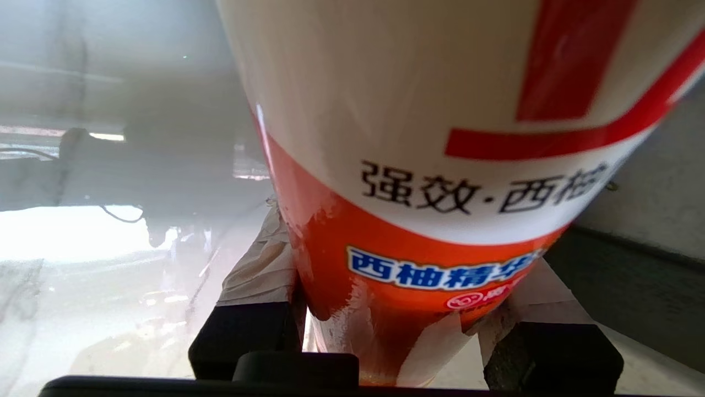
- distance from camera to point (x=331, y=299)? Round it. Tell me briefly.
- Its depth is about 3 inches.
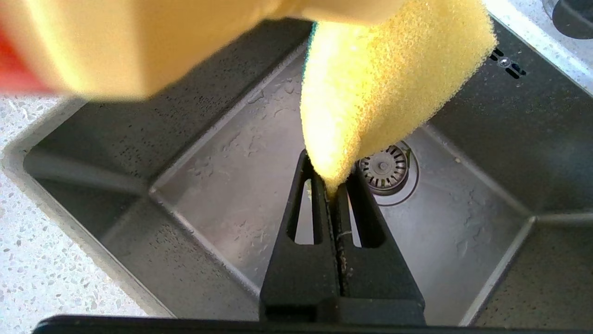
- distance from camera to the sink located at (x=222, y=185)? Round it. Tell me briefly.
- Its depth is about 17 inches.
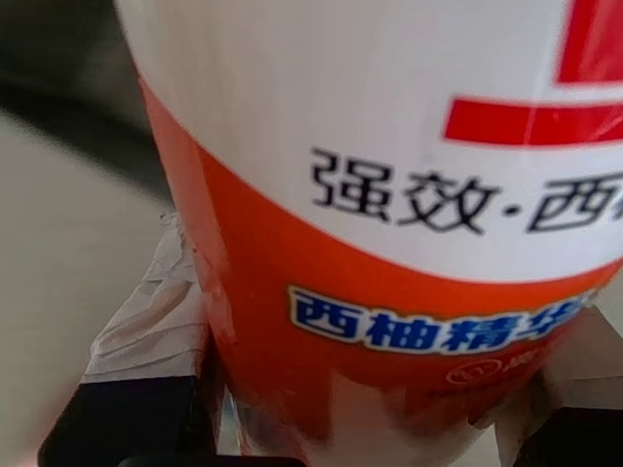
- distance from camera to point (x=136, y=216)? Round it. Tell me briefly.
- Its depth is about 13 inches.
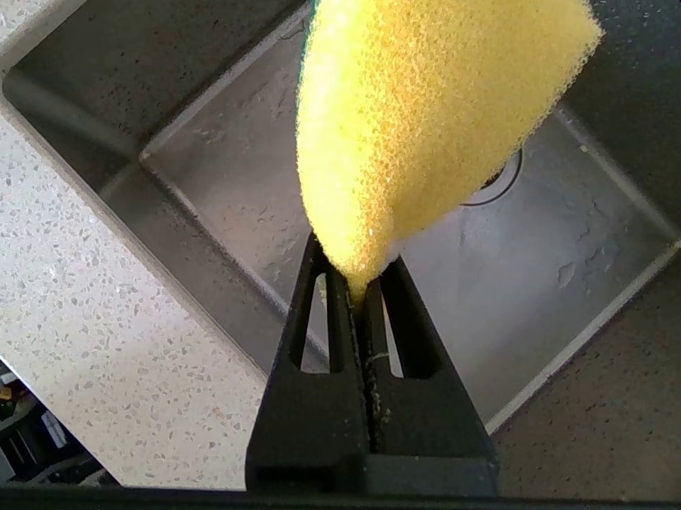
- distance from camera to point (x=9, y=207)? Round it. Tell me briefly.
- Its depth is about 10 inches.
